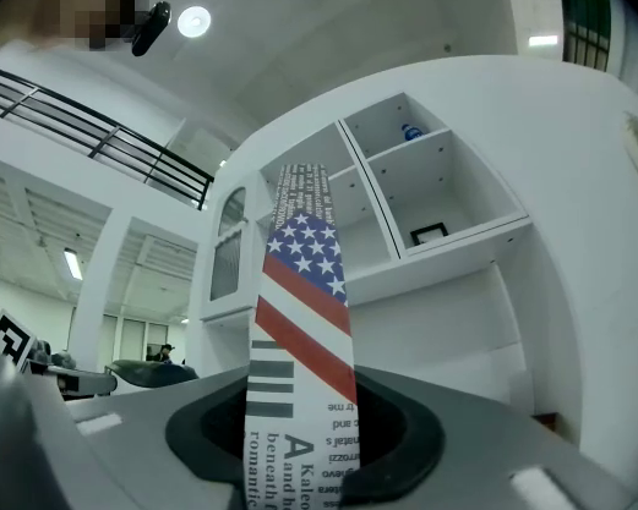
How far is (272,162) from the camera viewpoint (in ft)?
2.618

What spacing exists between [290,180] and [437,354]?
0.600 metres

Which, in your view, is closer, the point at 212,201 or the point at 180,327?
the point at 212,201

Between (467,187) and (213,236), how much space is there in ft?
3.335

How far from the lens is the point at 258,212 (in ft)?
2.298

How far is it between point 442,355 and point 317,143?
0.913 metres

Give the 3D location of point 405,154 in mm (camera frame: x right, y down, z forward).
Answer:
(259, -300, 497)

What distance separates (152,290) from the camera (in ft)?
10.618

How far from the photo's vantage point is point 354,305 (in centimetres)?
63.5

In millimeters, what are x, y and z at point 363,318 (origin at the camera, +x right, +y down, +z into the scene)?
(154, 218, 607)

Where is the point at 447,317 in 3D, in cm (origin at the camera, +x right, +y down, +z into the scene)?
(39.1, 18.1, 48.2)

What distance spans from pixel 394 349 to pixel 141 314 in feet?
24.422

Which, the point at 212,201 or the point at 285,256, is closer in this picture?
the point at 285,256

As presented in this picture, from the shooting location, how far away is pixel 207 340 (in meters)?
0.584

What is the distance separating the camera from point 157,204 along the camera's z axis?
1576 mm

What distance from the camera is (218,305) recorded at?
580 millimetres

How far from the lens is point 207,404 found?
0.049 m

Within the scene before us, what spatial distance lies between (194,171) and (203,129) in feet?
4.414

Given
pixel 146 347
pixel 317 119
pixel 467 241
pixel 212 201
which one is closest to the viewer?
pixel 467 241

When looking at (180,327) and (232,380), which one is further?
(180,327)

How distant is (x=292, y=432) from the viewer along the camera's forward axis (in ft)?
0.178

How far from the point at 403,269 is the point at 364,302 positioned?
268 mm

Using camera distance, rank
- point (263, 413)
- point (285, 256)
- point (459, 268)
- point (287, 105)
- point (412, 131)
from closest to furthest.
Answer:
point (263, 413) < point (285, 256) < point (459, 268) < point (412, 131) < point (287, 105)
